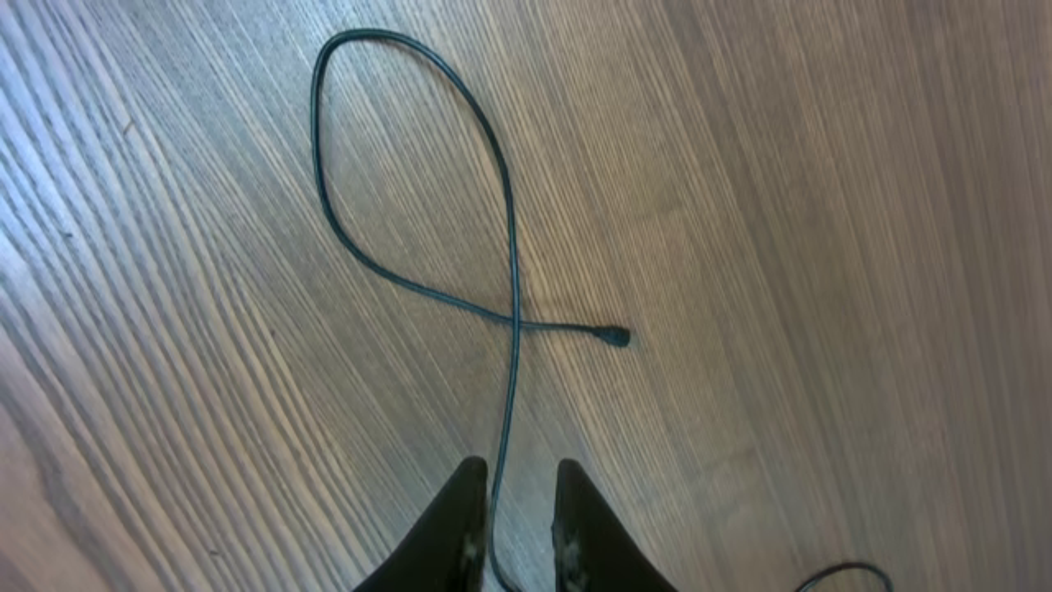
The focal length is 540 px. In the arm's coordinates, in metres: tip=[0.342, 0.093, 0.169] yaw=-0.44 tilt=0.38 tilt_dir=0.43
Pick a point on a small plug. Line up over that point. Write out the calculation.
Small plug: pixel (617, 336)
Where the gripper would land: (433, 305)
Error right in the picture ≈ 0.101 m
Error up in the picture ≈ -0.020 m
Picture right, in the arm's axes = (cos(yaw), sin(yaw)) = (cos(-0.44), sin(-0.44)) = (0.905, -0.426)
Picture up, in the arm's axes = (-sin(yaw), cos(yaw)) = (0.426, 0.905)
Move = error right × picture right + error up × picture up = 0.101 × (0.905, -0.426) + (-0.020) × (0.426, 0.905) = (0.083, -0.061) m
New position = tip + move = (0.342, 0.093) + (0.083, -0.061) = (0.425, 0.032) m
Distance to move = √(0.083² + (-0.061)²) = 0.103 m
Lined up already (within 0.02 m)? 0.103 ≥ 0.02, so no
